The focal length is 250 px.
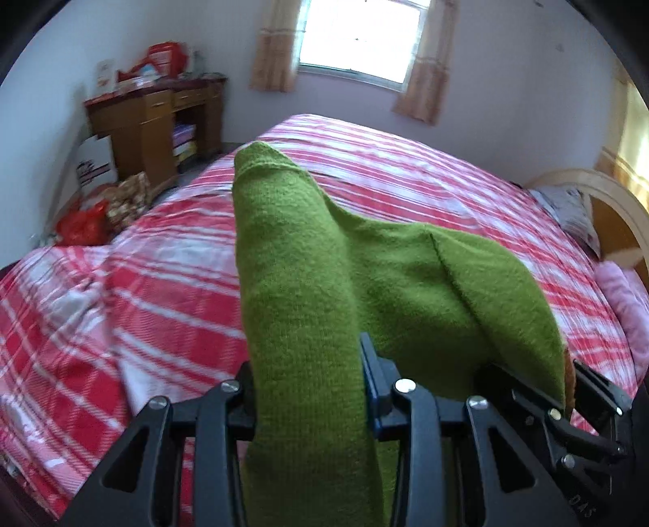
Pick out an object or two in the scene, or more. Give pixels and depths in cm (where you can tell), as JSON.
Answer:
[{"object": "small green knitted sweater", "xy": [308, 284], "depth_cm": 10.3}, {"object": "wooden desk", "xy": [154, 122], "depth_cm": 104.0}, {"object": "wooden headboard", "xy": [609, 215]}, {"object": "red bag", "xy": [85, 223]}]

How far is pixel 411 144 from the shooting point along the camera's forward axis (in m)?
1.101

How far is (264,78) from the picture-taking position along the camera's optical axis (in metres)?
1.560

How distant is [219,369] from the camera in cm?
18.6

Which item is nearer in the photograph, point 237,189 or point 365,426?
point 365,426

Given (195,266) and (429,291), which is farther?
(195,266)

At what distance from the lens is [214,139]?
1855mm

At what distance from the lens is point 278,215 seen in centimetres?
12.8

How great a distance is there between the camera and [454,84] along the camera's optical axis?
1423 mm

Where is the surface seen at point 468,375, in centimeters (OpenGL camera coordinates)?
(9.0, -5.9, -11.8)

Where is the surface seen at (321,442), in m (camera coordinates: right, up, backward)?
(0.002, -0.055, -0.069)

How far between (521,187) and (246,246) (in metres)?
2.349

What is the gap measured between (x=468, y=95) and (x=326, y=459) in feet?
8.402

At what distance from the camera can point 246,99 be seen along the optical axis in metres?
1.774

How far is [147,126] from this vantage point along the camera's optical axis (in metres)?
0.999

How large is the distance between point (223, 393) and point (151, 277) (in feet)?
0.709

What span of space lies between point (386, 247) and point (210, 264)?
0.184 m

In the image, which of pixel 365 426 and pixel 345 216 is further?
pixel 345 216
